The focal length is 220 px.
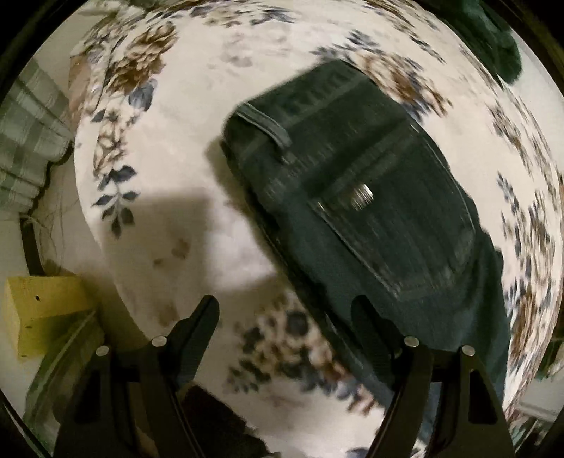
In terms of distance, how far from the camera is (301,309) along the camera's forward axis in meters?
0.18

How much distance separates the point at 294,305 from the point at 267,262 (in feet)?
0.14

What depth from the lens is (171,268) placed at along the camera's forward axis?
172mm

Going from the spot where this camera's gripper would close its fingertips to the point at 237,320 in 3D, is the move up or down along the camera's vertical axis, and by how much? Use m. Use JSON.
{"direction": "down", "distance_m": 0.036}

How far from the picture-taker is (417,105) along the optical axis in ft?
0.63

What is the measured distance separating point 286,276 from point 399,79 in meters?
0.29

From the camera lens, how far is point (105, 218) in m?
0.17

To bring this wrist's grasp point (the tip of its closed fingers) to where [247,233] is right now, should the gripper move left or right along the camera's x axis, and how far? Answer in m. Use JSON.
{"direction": "left", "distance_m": 0.031}

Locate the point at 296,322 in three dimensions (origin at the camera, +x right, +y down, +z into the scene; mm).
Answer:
(10, 73, 176)

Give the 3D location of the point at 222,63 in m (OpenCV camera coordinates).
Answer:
(-0.075, -0.213, 0.188)

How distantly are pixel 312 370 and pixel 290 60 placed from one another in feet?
1.11

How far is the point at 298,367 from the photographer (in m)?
0.17

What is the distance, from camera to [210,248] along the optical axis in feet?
0.57

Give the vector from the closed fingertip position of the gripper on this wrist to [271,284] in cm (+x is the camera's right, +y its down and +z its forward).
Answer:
(-1.1, 0.4, 4.8)

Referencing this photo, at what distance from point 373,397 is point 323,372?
0.07 metres

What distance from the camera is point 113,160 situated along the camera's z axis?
175mm

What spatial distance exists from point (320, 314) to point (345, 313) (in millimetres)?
22

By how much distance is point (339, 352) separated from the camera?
0.568ft

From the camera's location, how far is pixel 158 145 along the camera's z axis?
0.581 feet

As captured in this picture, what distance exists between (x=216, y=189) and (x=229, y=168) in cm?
2.3

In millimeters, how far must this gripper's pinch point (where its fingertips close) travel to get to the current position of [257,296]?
53

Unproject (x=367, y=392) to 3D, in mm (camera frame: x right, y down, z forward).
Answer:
(87, 161, 170)
